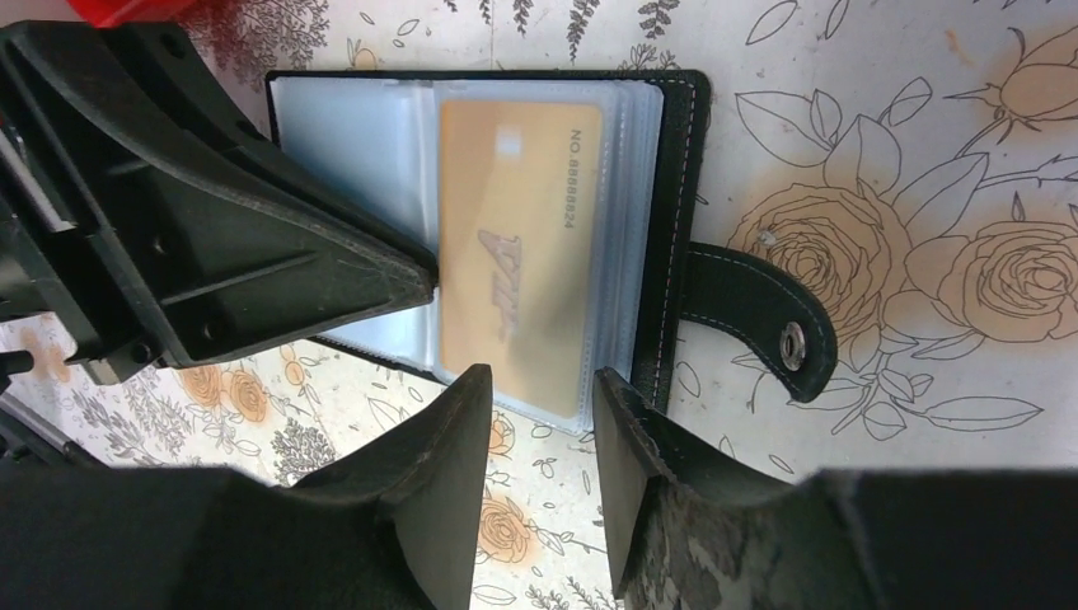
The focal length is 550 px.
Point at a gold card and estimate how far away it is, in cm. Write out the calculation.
Pixel: (518, 172)
Opposite edges: (504, 393), (522, 101)
Size in the image = √((522 - 504)² + (393 - 101)²) = 293 px
Actual size ≈ 8.5 cm
Depth = focal length · actual size / size in the image = 550 · 8.5 / 293 = 16.0 cm
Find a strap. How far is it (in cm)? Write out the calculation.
Pixel: (743, 298)
Opposite edges: (688, 261), (834, 368)
Size in the image = √((834 - 688)² + (368 - 261)²) = 181 px
Actual size ≈ 4.3 cm
Depth = focal length · actual size / size in the image = 550 · 4.3 / 181 = 13.1 cm
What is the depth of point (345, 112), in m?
0.181
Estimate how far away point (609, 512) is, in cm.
11.2
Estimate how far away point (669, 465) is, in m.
0.080
